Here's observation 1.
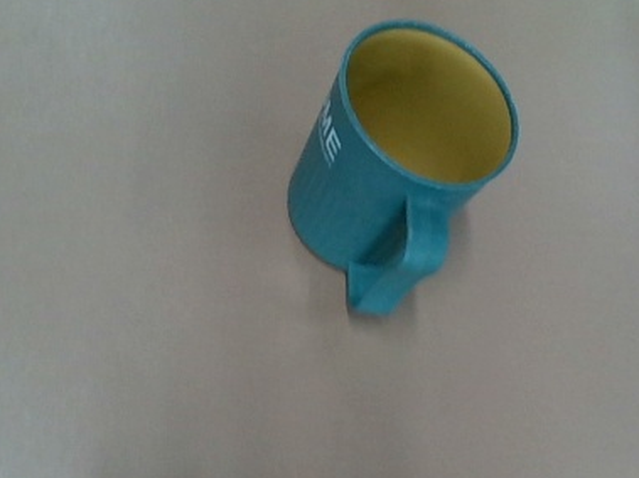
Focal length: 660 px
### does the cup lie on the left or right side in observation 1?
Right

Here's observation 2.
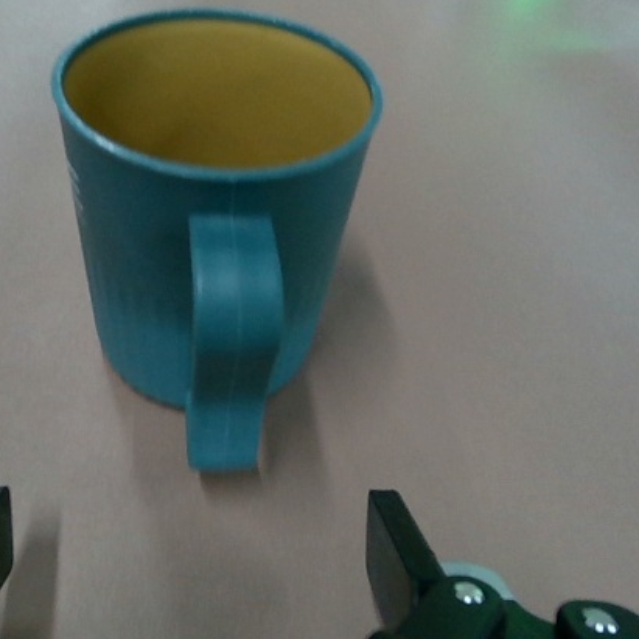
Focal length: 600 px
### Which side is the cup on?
Left

